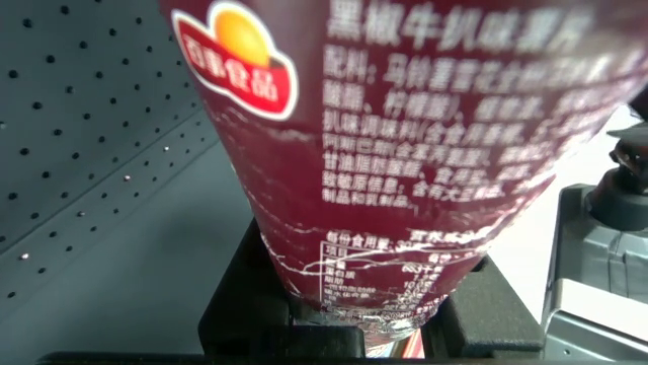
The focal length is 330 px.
How far does the point at 23,32 sit from the pegboard wall at pixel 81,132, in meters? Digits only. Answer "N/A" if you can't see it.
=> 0.079
